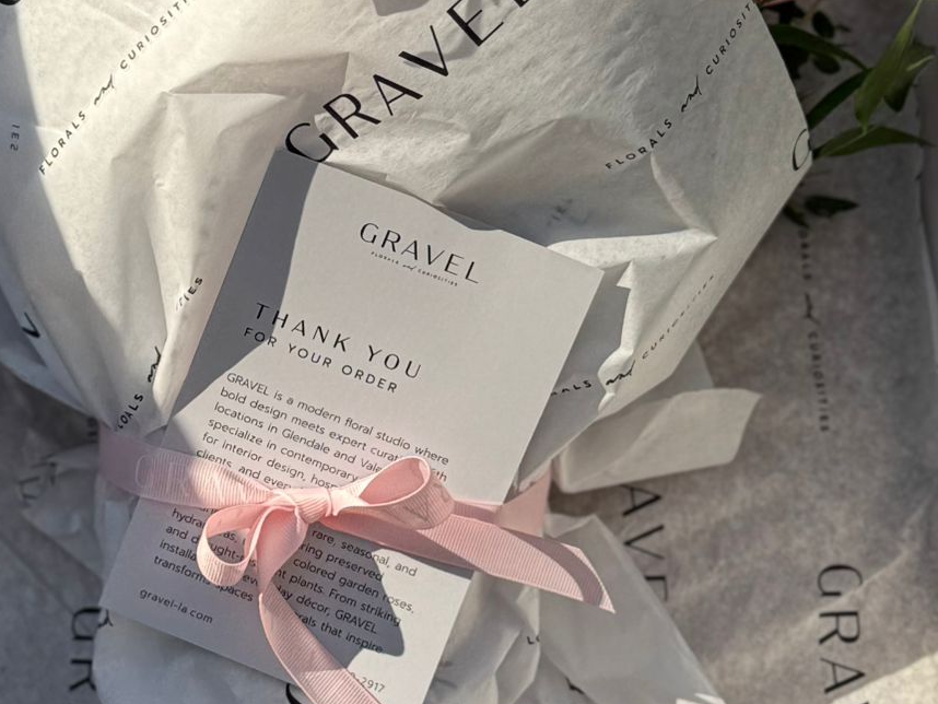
Camera-to-wrapped bouquet at (376,358) range?
a: 602 millimeters
b: 1213 millimeters
c: 298 millimeters
a
